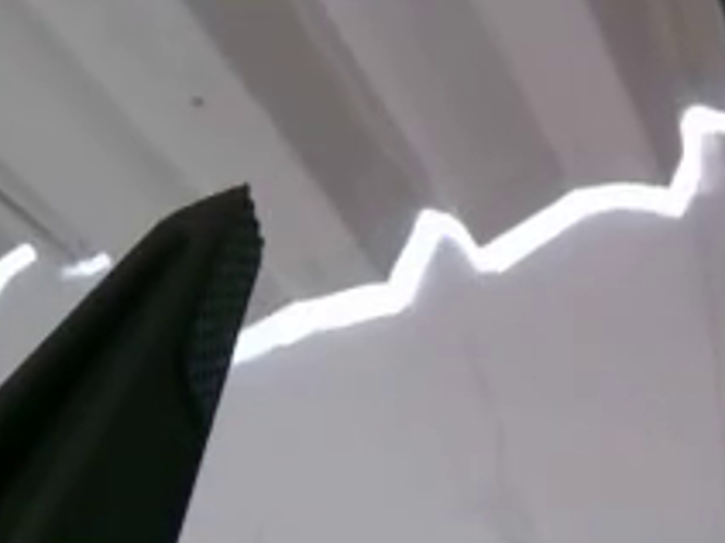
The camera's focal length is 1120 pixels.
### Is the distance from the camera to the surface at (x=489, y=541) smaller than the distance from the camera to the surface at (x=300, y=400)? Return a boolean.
true

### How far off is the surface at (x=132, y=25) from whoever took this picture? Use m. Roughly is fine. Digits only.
1.2

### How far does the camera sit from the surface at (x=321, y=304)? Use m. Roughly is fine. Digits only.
1.5

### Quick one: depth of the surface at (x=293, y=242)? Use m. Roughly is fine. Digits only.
1.4

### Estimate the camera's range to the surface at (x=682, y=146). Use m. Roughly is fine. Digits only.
1.3

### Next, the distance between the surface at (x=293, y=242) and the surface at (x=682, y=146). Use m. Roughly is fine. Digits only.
0.5

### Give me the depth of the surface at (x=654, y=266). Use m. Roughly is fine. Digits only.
1.3

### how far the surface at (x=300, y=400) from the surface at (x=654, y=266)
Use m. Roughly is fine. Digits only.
0.5

